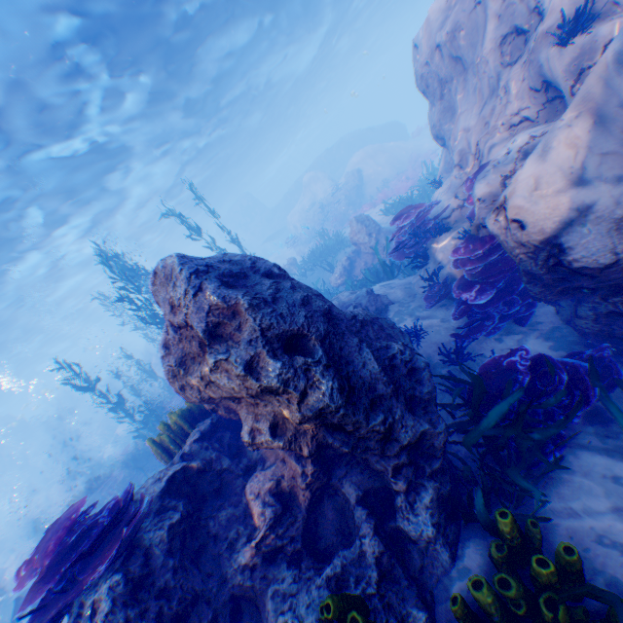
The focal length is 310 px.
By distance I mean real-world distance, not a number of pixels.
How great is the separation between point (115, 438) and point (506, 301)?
95.3 ft

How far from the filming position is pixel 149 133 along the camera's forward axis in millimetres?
17875

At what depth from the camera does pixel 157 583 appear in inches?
131

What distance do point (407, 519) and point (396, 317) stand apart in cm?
434

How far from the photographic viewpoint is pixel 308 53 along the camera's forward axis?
2656 centimetres

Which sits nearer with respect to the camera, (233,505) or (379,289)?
(233,505)

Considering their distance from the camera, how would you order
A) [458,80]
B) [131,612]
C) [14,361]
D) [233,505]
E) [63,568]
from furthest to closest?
[14,361] → [458,80] → [233,505] → [63,568] → [131,612]

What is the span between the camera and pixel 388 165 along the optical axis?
27.2 m

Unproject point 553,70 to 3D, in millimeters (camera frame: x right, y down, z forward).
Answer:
(4065, -4048, 5234)

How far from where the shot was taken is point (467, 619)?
2.56 meters

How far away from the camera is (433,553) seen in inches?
128

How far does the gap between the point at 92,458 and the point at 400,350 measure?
32479 millimetres

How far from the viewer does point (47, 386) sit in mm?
67750

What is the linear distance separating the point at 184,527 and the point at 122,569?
27.0 inches

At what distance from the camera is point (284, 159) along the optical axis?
64438 mm

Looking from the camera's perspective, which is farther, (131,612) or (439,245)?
(439,245)

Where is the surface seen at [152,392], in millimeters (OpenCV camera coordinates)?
(-12901, 6589, 25250)

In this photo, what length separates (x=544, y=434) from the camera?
3.18m

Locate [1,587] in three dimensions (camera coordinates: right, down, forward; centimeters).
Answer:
(-1386, 1234, 1393)

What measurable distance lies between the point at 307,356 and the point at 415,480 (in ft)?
6.15

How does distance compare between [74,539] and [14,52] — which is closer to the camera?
[74,539]

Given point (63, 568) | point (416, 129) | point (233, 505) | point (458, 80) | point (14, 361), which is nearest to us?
point (63, 568)

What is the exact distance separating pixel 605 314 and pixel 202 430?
6117mm
